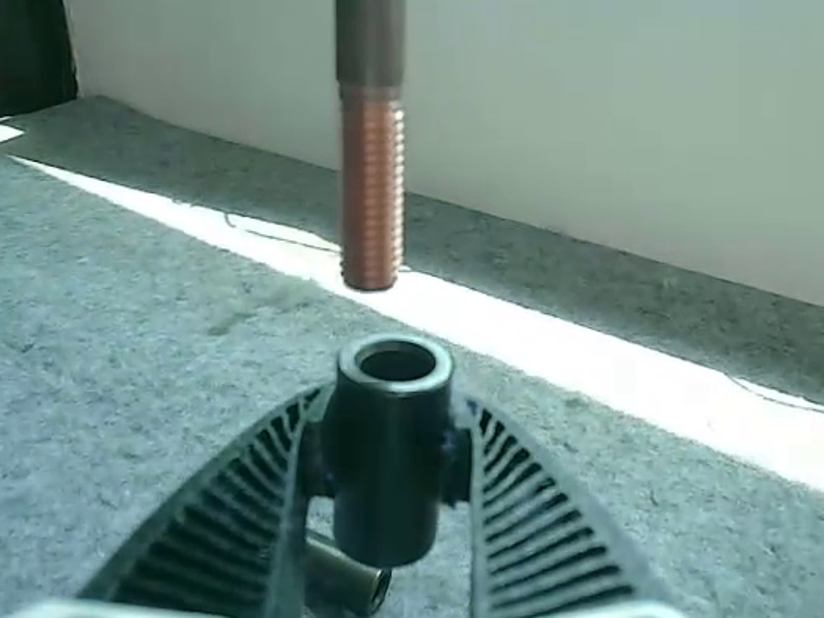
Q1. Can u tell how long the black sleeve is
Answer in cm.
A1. 3.8 centimetres

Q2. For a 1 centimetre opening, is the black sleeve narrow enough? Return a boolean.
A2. false

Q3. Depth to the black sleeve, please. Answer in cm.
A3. 10.8 centimetres

